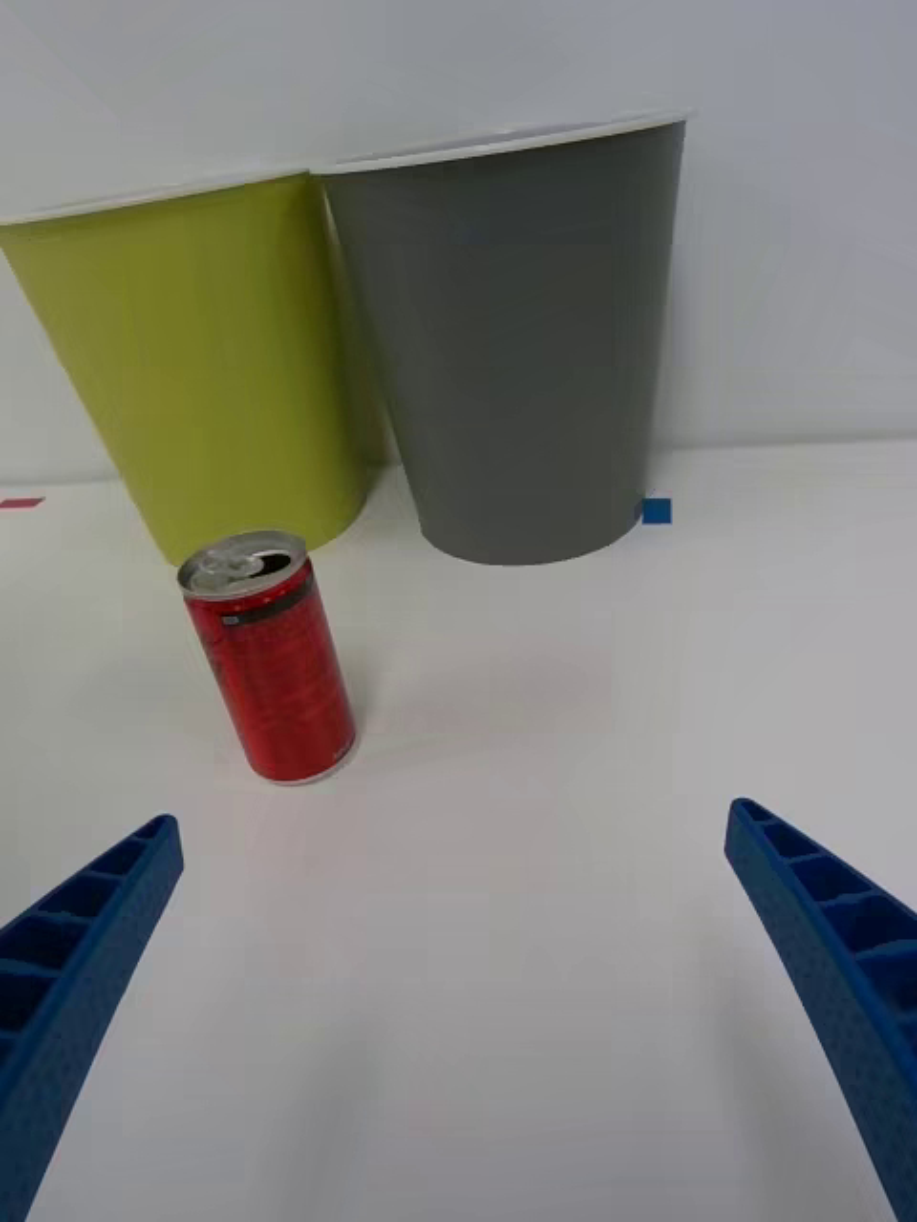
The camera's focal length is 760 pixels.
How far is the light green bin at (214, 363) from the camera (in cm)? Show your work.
Real span: about 16.5 cm
Opposite edges: (78, 395), (340, 354)
Span in pixels = sqrt((340 - 78)^2 + (395 - 354)^2) = 265 px
Depth = focal length * real span / span in pixels = 760 * 16.5 / 265 = 47.3 cm
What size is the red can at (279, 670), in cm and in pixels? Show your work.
Real span: about 11.0 cm
Opposite edges: (232, 536), (317, 775)
Span in pixels = sqrt((317 - 232)^2 + (775 - 536)^2) = 254 px
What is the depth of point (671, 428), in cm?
58.7
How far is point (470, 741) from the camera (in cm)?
34.4
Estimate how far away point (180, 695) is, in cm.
40.4
